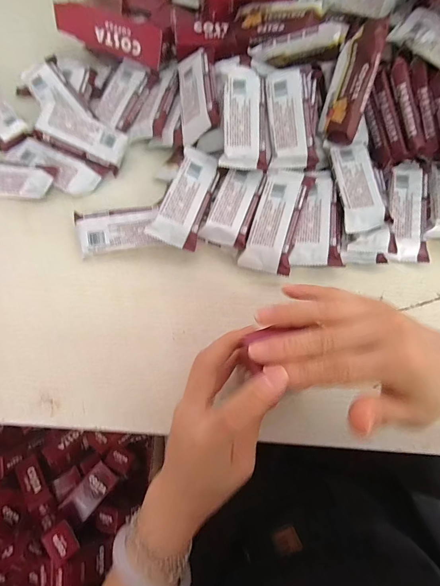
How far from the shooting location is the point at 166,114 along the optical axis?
0.390 metres

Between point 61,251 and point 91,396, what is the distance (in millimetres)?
161

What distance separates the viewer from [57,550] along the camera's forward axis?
0.532m

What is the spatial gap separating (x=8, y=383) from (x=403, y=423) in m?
0.330

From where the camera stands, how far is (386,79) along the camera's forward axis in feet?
1.100

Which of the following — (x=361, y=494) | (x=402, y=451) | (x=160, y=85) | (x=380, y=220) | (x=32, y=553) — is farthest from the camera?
(x=32, y=553)

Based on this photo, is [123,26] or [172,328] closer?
[172,328]

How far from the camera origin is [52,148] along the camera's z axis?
1.243ft

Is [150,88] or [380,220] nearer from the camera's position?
[380,220]

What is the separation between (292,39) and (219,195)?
0.193 m

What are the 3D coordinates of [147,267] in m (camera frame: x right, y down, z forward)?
(-0.080, -0.028, 0.349)

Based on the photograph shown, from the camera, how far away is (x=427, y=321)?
0.338 meters

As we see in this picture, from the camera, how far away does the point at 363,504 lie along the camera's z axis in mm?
367

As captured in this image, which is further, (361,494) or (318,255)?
(361,494)

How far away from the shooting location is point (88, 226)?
1.116ft

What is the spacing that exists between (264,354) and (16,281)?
286 millimetres

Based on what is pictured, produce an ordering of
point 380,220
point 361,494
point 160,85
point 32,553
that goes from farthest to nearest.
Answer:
1. point 32,553
2. point 160,85
3. point 361,494
4. point 380,220

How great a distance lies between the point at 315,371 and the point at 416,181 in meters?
0.296

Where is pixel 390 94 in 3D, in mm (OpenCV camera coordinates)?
(182, -213, 340)

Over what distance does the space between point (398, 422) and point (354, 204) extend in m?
0.227

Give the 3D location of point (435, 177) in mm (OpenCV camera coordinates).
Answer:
(252, -135, 371)

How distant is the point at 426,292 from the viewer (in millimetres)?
350

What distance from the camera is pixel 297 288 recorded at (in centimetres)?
24.7
